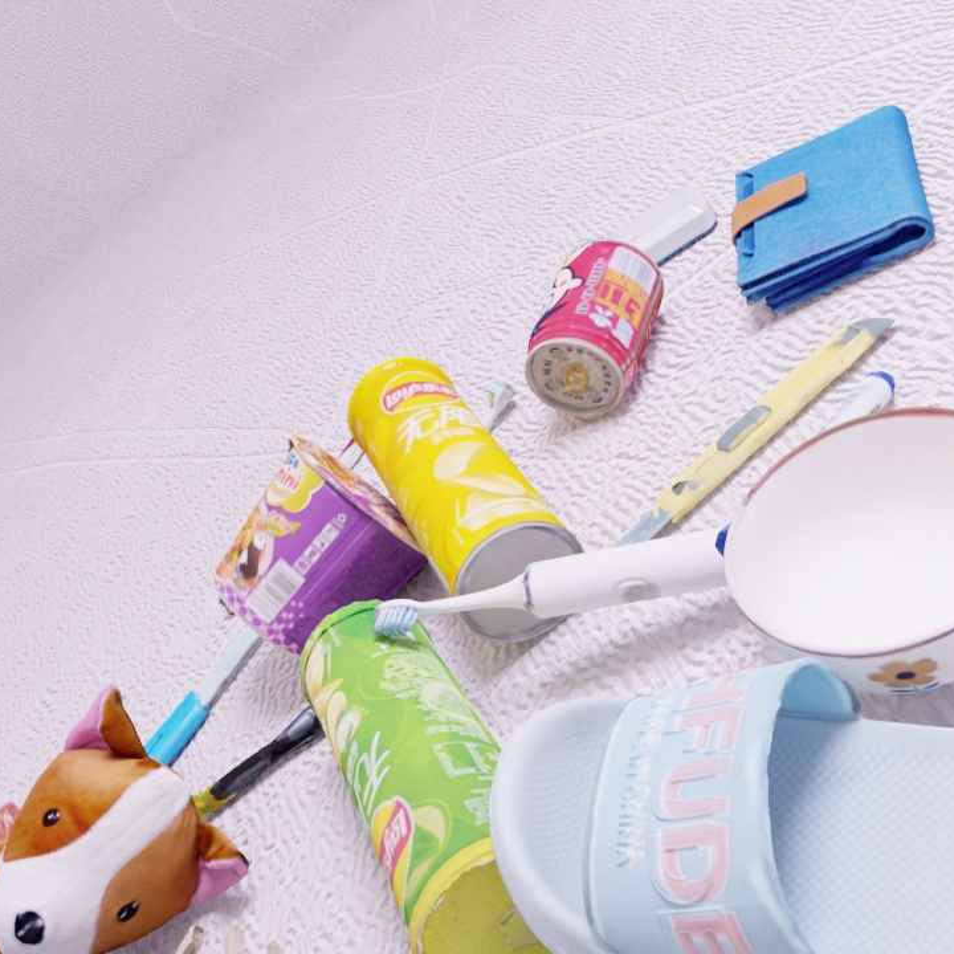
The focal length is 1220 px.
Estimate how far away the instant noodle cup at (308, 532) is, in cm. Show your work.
Edge pixels: (371, 485), (261, 635)
Real size parallel to the image plane ≈ 11.0 cm
Size in the image = √((371 − 261)² + (635 − 485)²) = 186 px
Depth = focal length × real size / size in the image = 1220 × 11.0 / 186 = 72.2 cm
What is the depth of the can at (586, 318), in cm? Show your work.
Edge pixels: (628, 244), (561, 412)
Real size parallel to the image plane ≈ 10.8 cm
Size in the image = √((628 − 561)² + (412 − 244)²) = 181 px
Depth = focal length × real size / size in the image = 1220 × 10.8 / 181 = 72.8 cm
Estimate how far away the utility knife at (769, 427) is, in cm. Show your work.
Edge pixels: (624, 544), (877, 318)
Real size parallel to the image plane ≈ 16.9 cm
Size in the image = √((877 − 624)² + (544 − 318)²) = 339 px
Depth = focal length × real size / size in the image = 1220 × 16.9 / 339 = 60.8 cm
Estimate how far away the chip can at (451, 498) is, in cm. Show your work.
Edge pixels: (377, 365), (552, 629)
Real size parallel to the image plane ≈ 17.6 cm
Size in the image = √((552 − 377)² + (629 − 365)²) = 317 px
Depth = focal length × real size / size in the image = 1220 × 17.6 / 317 = 67.7 cm
